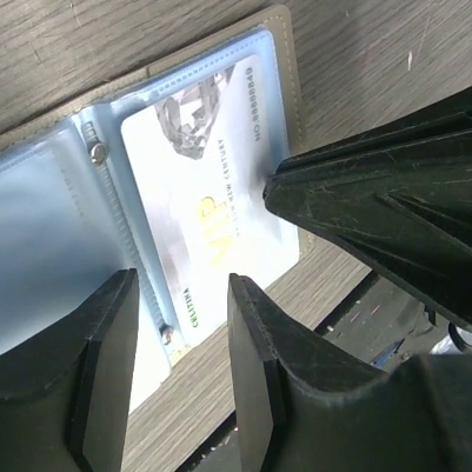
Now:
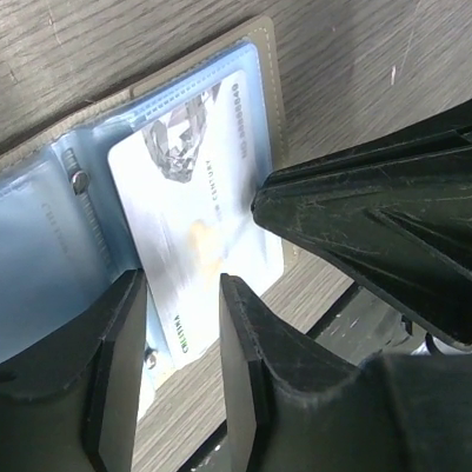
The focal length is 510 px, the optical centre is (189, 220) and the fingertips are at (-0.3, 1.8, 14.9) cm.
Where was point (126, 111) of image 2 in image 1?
[142, 88]
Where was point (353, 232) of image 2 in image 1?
[363, 217]
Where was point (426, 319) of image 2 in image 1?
[439, 303]
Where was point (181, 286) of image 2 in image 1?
[192, 259]
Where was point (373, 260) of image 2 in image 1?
[384, 245]
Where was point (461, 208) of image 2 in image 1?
[470, 190]
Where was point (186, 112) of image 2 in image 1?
[199, 91]
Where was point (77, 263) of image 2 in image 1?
[92, 226]
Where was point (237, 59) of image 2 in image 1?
[251, 44]
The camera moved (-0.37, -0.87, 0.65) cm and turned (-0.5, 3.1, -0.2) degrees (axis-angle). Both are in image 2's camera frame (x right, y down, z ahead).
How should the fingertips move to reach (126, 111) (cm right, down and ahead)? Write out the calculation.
Same point in image 1: (142, 88)
Lens distortion: small
With the camera's turn undone = (142, 88) rotated by (0.5, -3.1, 0.2) degrees = (114, 82)
Shift in y = 82 - 111 = -29 px
Pixels from centre = 82 - 220 = -138 px
Depth = (focal length * move down - pixels from centre * move ahead) / shift = (510 * (-0.87) - (-138) * 0.65) / (-29) = (-443.7 - (-89.7)) / (-29) = -354 / (-29) = 12.2 cm
Right of the camera = (x - centre x) * depth / focal length = (126 - 189) * 12.2 / 510 = -1.5 cm
Down from the camera = (y - centre y) * depth / focal length = (111 - 220) * 12.2 / 510 = -2.6 cm
From the fingertips = (right, down, depth) - fingertips = (-1.5, -2.6, 12.2) - (-0.3, 1.8, 14.9) = (-1.2, -4.4, -2.7) cm
Between the fingers? no
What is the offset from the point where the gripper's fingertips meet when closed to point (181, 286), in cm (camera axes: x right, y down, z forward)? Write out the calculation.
Same point in image 1: (192, 259)
Lens distortion: small
With the camera's turn undone = (192, 259) rotated by (0.5, -3.1, 0.2) degrees = (164, 255)
Shift in y = 255 - 286 = -31 px
Pixels from centre = 255 - 220 = 35 px
Depth = (focal length * move down - pixels from centre * move ahead) / shift = (510 * (-0.87) - 35 * 0.65) / (-31) = (-443.7 - 22.75) / (-31) = -466.45 / (-31) = 15.0 cm
Right of the camera = (x - centre x) * depth / focal length = (181 - 189) * 15.0 / 510 = -0.2 cm
Down from the camera = (y - centre y) * depth / focal length = (286 - 220) * 15.0 / 510 = 1.9 cm
From the fingertips = (right, down, depth) - fingertips = (-0.2, 1.9, 15.0) - (-0.3, 1.8, 14.9) = (0.1, 0.1, 0.1) cm
Between the fingers? yes
